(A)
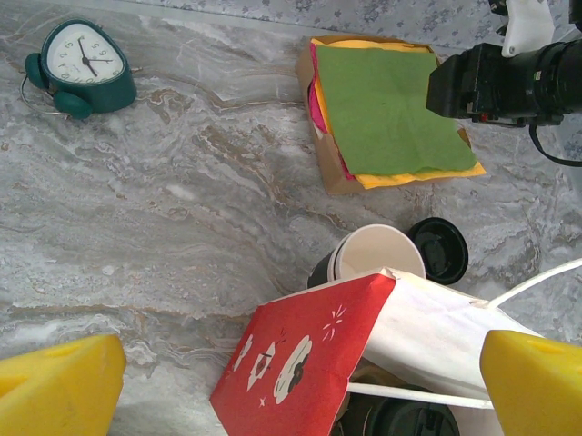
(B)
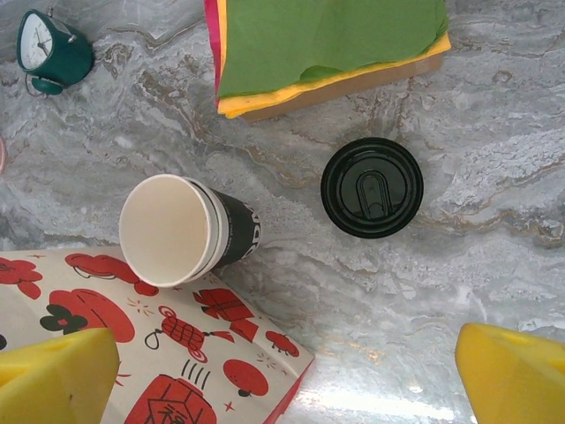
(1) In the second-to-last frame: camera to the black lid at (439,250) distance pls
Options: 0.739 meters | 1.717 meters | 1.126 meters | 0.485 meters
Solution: 0.485 meters
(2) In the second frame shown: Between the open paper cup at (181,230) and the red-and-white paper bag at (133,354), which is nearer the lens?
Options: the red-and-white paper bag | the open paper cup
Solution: the red-and-white paper bag
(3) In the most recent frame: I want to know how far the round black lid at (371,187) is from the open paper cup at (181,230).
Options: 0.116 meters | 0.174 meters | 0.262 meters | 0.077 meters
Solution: 0.174 meters
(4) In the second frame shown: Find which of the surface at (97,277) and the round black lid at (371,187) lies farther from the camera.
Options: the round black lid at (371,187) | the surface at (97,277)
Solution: the round black lid at (371,187)
